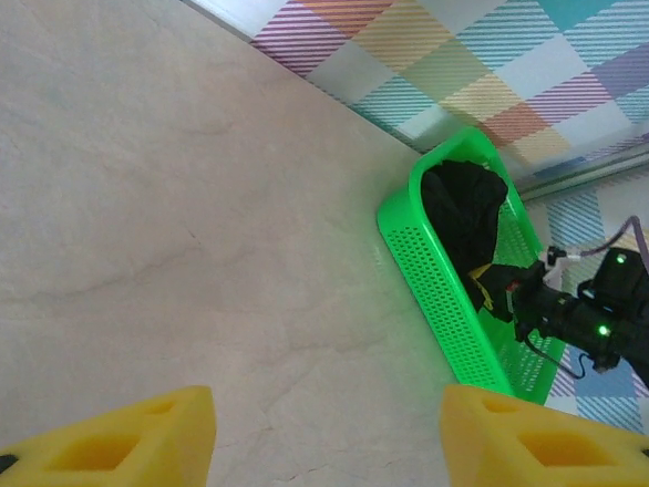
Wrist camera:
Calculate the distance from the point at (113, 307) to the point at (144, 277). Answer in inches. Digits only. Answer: 1.4
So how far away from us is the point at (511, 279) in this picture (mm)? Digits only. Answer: 552
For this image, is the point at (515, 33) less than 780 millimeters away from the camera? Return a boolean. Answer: True
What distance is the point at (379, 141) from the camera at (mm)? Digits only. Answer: 646
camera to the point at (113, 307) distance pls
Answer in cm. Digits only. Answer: 34.7
